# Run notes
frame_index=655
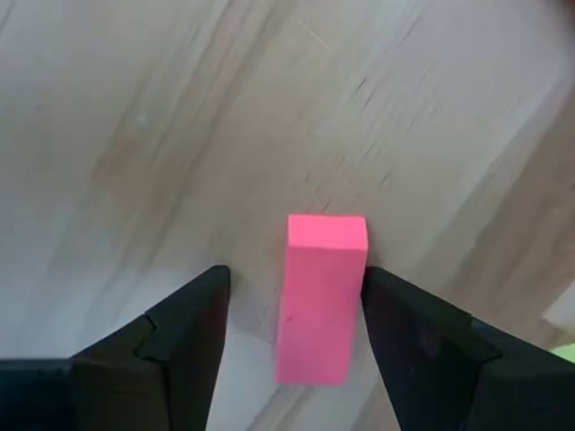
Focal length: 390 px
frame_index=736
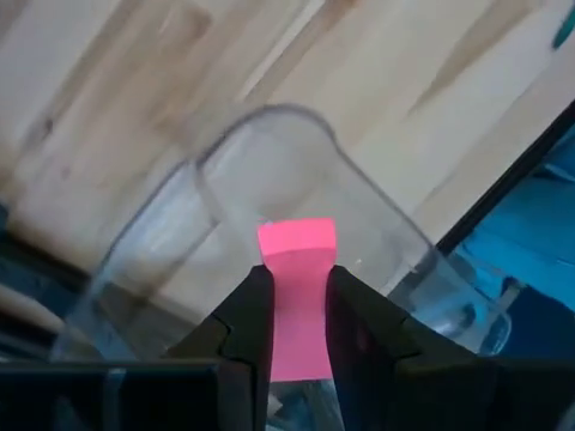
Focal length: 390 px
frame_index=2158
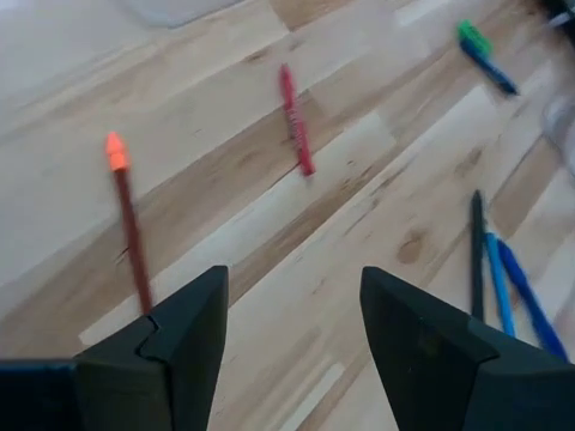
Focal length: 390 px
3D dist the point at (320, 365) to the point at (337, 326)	29 mm
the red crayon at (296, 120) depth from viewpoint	292 mm
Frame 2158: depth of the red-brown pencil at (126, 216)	224 mm
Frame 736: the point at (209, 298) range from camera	311 mm
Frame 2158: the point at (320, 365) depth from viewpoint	263 mm
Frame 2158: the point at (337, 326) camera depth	275 mm
